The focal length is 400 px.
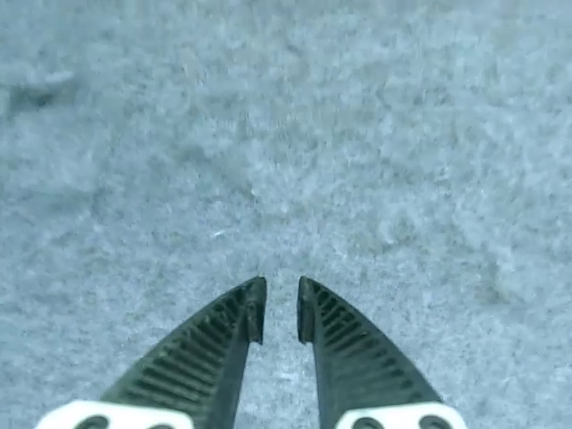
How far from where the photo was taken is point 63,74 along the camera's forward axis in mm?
216

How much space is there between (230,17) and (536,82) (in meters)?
0.17

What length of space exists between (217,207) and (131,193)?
46 mm

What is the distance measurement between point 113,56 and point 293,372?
0.19 meters

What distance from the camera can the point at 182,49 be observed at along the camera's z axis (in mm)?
216

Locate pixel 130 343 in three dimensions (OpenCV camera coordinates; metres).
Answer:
(-0.085, 0.066, 0.207)

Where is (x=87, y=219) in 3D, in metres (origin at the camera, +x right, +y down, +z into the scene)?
(-0.109, 0.002, 0.211)

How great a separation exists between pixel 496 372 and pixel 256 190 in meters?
0.15

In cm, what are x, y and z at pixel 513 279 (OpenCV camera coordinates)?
(11.1, 3.3, 20.7)

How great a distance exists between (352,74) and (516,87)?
86mm

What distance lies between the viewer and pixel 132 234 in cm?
21.1

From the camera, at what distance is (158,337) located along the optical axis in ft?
0.68

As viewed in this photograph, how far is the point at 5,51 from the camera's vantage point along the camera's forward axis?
0.22 meters

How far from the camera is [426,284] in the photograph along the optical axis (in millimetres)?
208

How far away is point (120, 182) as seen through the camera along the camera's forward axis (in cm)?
21.3

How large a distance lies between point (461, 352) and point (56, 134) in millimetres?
239

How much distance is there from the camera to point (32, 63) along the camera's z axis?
21.6cm

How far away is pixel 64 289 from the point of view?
20.9cm
